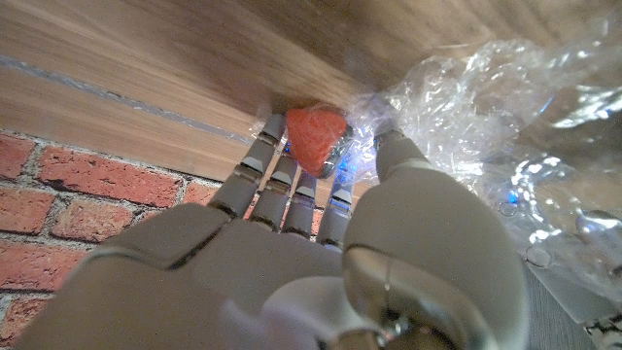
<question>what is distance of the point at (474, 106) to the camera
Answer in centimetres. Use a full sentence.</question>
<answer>The point at (474, 106) is at a depth of 11.2 centimetres.</answer>
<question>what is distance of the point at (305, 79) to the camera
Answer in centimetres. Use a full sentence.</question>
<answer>The point at (305, 79) is at a depth of 12.8 centimetres.</answer>
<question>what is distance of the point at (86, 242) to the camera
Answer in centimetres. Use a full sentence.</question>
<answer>The point at (86, 242) is at a depth of 34.8 centimetres.</answer>
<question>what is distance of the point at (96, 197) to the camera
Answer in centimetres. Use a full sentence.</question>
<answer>The point at (96, 197) is at a depth of 36.1 centimetres.</answer>
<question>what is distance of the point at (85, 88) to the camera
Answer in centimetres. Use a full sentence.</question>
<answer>The point at (85, 88) is at a depth of 17.6 centimetres.</answer>
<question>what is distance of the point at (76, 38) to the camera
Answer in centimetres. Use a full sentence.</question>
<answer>The point at (76, 38) is at a depth of 12.6 centimetres.</answer>
